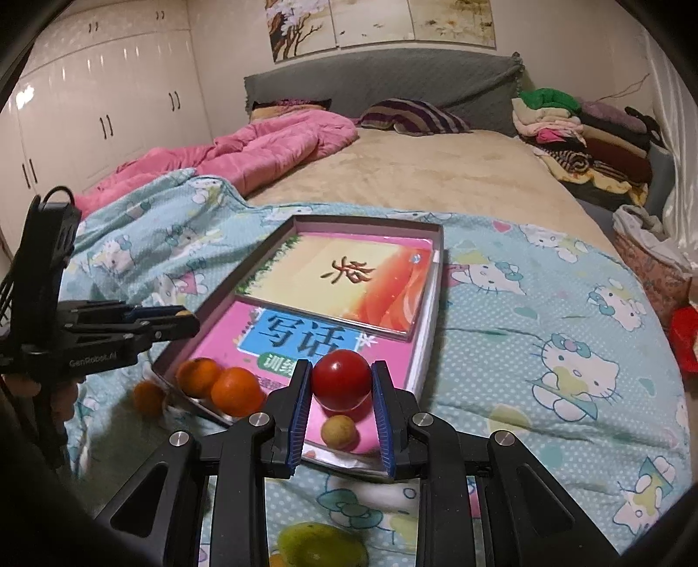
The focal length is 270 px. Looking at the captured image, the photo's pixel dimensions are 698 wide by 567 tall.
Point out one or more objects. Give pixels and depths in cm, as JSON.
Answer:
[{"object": "red fruit", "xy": [341, 378], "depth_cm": 10.6}]

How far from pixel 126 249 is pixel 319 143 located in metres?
0.778

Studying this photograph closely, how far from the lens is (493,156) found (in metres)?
0.745

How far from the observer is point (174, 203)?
447mm

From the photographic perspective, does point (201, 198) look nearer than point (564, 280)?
No

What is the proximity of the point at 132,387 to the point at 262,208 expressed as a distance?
418 millimetres

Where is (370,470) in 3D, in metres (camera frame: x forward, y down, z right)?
(0.127, 0.095, 0.015)

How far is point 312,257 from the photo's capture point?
1.098ft

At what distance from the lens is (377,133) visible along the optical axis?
1224 millimetres

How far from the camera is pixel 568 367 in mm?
171

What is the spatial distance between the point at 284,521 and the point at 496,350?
21.2 cm

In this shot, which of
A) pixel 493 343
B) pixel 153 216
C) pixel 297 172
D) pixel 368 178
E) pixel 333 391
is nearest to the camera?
pixel 333 391

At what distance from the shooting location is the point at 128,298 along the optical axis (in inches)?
12.98

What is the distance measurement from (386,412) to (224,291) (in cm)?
26.0

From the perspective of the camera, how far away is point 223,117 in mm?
2072

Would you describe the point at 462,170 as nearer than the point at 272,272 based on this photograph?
No

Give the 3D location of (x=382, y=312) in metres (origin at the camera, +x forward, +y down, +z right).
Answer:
(0.249, 0.013, 0.036)

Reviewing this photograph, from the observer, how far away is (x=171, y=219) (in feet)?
1.377
